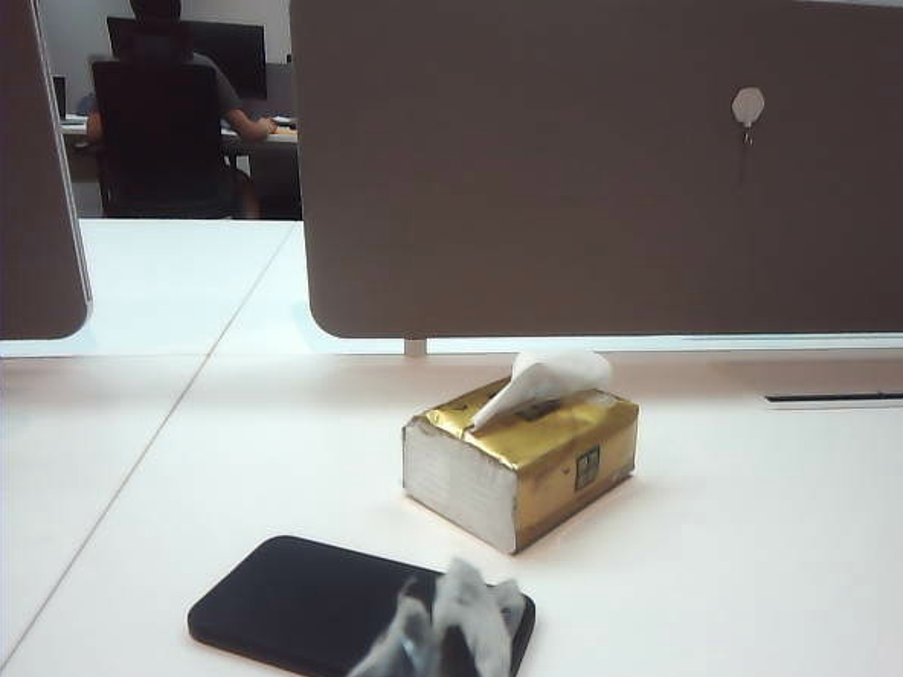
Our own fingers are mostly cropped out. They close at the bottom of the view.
[request] Exercise: find the lateral displacement from the fingertips to the gold tissue box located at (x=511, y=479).
[reply] Right: 1.4 cm
[request] I'd like the distance from the camera to the black phone located at (x=305, y=606).
[reply] 34.9 cm
[request] Sideways adjustment for the black phone located at (x=305, y=606)?
[reply] Left: 9.0 cm
[request] how far forward along the gripper's pointing direction is the gold tissue box relative to the finger tips
[reply] 24.9 cm
